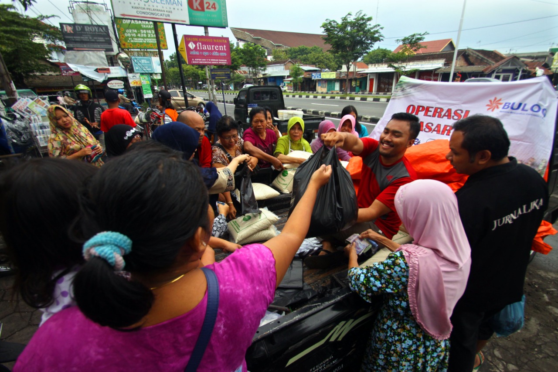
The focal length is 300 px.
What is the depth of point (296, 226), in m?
1.114
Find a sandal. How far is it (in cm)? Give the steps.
Position in the image: (324, 259)
Endpoints: (304, 263), (344, 256)
Size in the image = sqrt((344 - 304)^2 + (263 - 256)^2) = 41 px
True size: about 24.8 cm
Distance = focal length * true size / size in the image = 300 * 24.8 / 41 = 181.5 cm
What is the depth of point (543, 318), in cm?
211.3
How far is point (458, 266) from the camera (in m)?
1.225
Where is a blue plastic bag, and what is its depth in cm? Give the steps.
Position in the image: (509, 319)
Endpoints: (496, 334), (524, 295)
Size in the image = sqrt((524 - 496)^2 + (334 - 295)^2) = 48 px
True size: about 24.3 cm
Distance = focal length * true size / size in the image = 300 * 24.3 / 48 = 151.9 cm
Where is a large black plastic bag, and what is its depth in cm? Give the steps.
Position in the image: (328, 196)
Endpoints: (317, 150), (335, 232)
Size in the image = sqrt((335 - 317)^2 + (232 - 150)^2) = 84 px
True size: about 43.7 cm
Distance = focal length * true size / size in the image = 300 * 43.7 / 84 = 156.1 cm
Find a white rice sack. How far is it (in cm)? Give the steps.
Position in the image: (250, 224)
Endpoints: (229, 233), (274, 214)
Size in the image = sqrt((274 - 229)^2 + (233 - 214)^2) = 49 px
True size: about 32.4 cm
Distance = focal length * true size / size in the image = 300 * 32.4 / 49 = 198.4 cm
